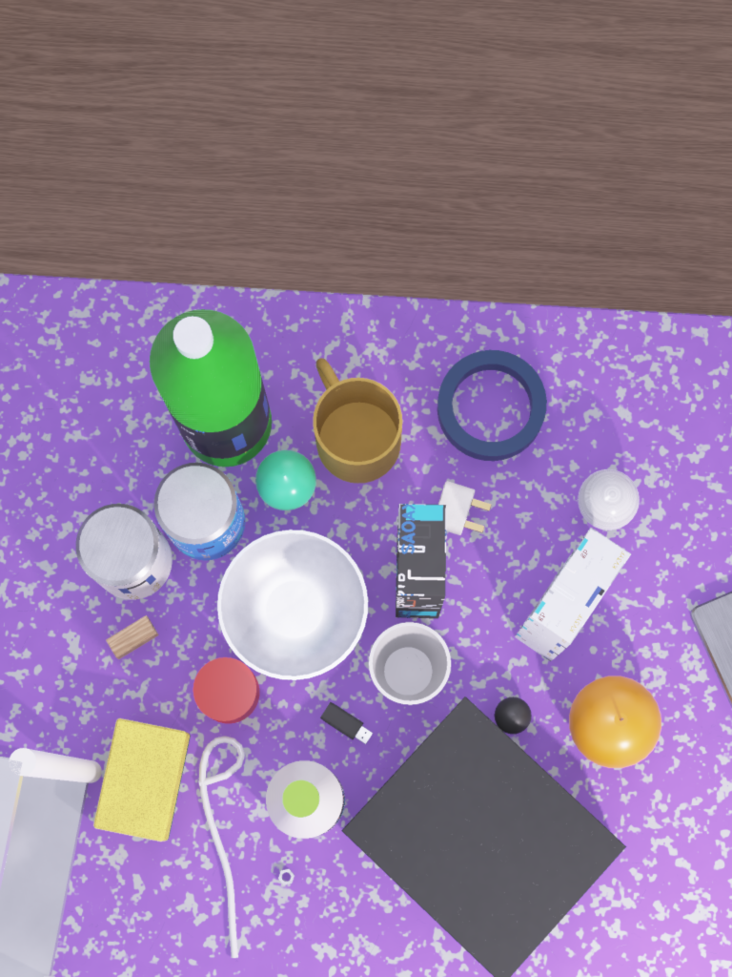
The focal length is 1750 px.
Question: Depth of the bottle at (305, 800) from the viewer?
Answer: 1.41 metres

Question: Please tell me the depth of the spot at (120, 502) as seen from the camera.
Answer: 1.66 metres

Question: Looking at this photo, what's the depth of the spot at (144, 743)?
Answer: 1.58 metres

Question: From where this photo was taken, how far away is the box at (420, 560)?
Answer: 1.48 metres

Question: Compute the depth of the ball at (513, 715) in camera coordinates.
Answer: 1.59 metres

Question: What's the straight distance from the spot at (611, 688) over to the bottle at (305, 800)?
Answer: 0.32 metres

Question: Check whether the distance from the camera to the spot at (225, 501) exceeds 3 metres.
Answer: nope

